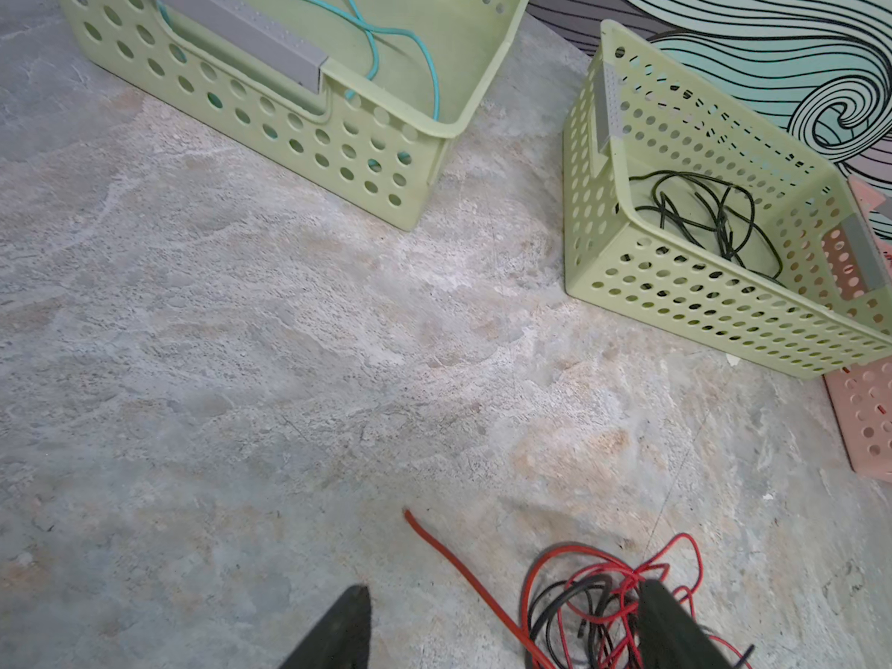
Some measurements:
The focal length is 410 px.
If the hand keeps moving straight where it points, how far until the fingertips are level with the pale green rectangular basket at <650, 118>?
0.378 m
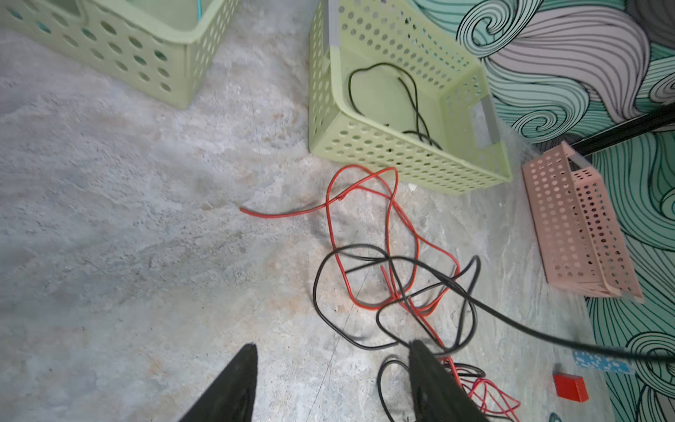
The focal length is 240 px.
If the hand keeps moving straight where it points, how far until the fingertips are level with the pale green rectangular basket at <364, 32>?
0.352 m
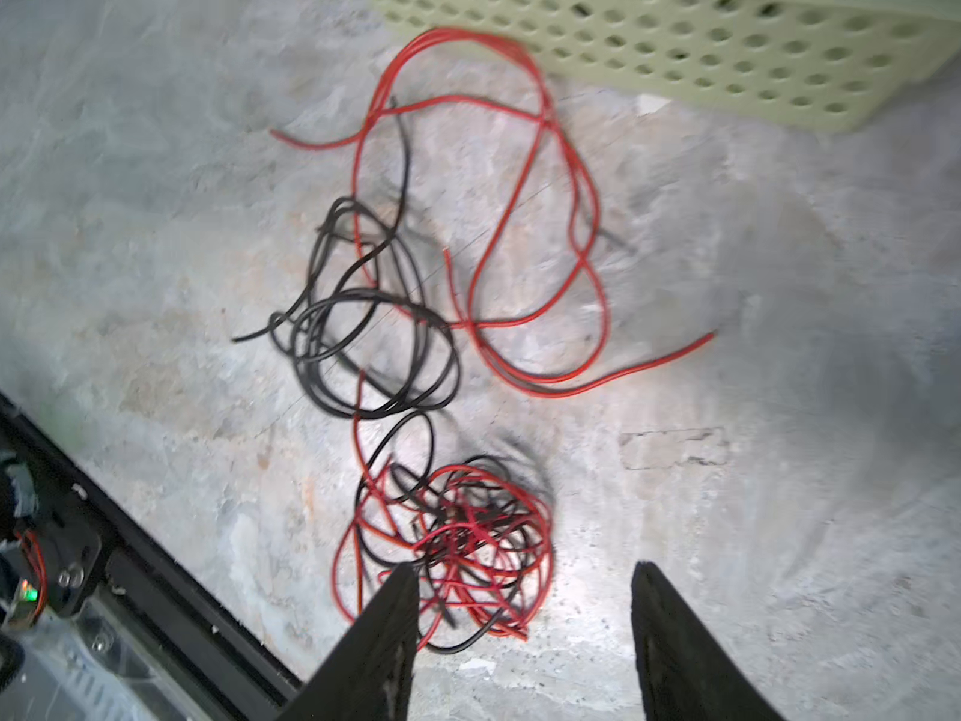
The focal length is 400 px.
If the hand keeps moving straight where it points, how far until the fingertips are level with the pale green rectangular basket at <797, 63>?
0.146 m
